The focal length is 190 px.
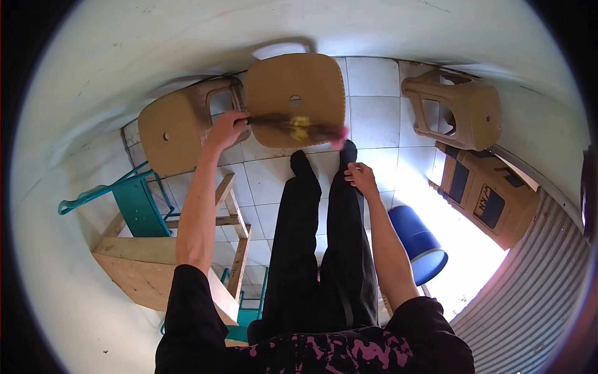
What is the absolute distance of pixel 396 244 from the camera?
377mm

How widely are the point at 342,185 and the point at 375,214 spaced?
49.3cm

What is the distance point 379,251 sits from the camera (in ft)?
1.277

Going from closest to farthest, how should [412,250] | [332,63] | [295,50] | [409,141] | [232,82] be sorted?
[332,63]
[295,50]
[232,82]
[412,250]
[409,141]

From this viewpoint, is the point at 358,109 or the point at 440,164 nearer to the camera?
the point at 358,109

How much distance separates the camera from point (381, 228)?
1.350ft

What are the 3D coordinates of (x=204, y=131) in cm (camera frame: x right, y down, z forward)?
(-30.3, -19.2, 50.4)

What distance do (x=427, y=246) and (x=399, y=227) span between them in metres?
0.228

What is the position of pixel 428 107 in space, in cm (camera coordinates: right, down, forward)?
(72.9, -51.2, 86.2)

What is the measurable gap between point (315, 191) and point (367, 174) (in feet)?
1.414

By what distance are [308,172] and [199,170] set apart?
70.2cm

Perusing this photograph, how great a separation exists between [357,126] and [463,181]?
66.8 cm

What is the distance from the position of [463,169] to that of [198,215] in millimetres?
1148

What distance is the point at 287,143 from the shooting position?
0.535 metres

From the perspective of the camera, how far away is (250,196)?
1.144 metres

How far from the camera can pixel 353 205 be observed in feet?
2.531

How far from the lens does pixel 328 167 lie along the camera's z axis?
41.19 inches

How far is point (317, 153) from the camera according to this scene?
1037 mm

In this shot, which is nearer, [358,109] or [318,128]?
[318,128]

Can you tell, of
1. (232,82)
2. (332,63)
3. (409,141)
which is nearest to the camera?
(332,63)

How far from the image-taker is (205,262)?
11.94 inches

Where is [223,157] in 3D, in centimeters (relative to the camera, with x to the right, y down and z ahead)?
(-46.7, -21.6, 103.3)

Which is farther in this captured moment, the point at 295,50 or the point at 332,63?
the point at 295,50
